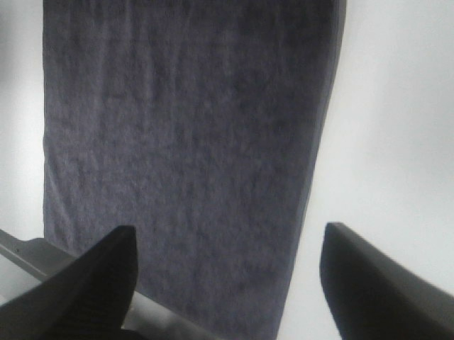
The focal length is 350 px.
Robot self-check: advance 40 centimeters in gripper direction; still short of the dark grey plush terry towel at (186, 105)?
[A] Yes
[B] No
B
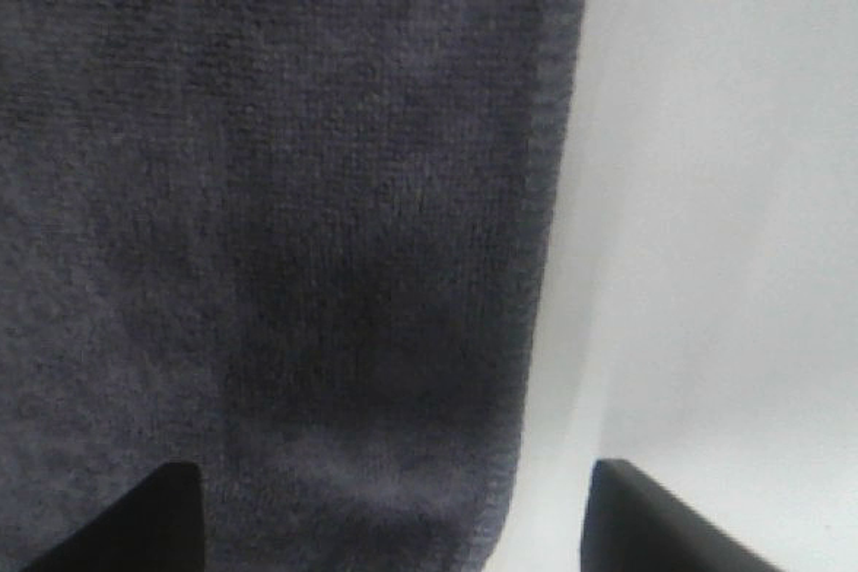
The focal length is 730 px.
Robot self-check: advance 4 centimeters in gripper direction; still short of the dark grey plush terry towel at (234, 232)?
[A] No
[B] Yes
A
